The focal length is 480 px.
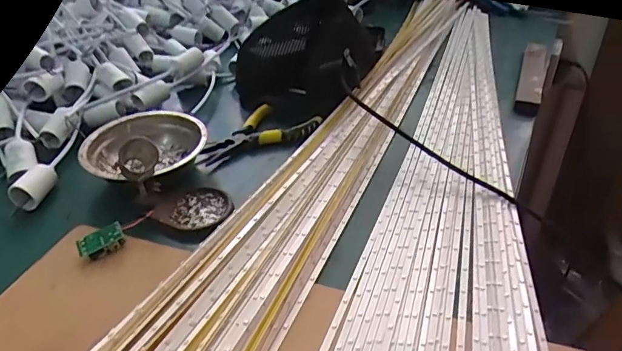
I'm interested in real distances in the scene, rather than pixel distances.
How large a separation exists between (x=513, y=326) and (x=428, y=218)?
120 mm

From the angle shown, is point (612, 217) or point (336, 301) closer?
point (336, 301)

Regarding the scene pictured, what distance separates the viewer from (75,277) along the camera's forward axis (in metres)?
0.396

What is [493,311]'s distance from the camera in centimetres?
35.4

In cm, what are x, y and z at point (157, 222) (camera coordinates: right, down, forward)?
(-14.3, 4.4, 44.5)

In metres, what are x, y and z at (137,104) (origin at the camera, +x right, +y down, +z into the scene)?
(-0.217, -0.089, 0.596)

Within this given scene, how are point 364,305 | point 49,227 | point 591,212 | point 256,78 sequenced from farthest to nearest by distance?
1. point 591,212
2. point 256,78
3. point 49,227
4. point 364,305

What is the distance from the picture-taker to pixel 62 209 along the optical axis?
472mm

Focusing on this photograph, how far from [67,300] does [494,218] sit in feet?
1.207

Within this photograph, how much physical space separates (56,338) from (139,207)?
13.6 cm

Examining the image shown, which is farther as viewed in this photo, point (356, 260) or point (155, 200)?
point (155, 200)

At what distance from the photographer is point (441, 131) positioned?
1.749 feet

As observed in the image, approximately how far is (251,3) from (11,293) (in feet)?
2.026

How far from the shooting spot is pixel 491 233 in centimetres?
41.5

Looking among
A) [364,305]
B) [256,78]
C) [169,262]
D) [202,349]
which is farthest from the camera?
[256,78]

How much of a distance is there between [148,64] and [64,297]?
398 millimetres

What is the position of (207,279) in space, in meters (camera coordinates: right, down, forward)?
(-0.082, 0.082, 0.377)

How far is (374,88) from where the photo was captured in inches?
22.65

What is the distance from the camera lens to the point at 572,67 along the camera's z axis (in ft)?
2.248

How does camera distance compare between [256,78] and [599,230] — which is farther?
[599,230]

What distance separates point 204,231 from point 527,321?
0.278 metres

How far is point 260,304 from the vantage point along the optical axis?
1.172ft

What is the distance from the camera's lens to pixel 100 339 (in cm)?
34.6
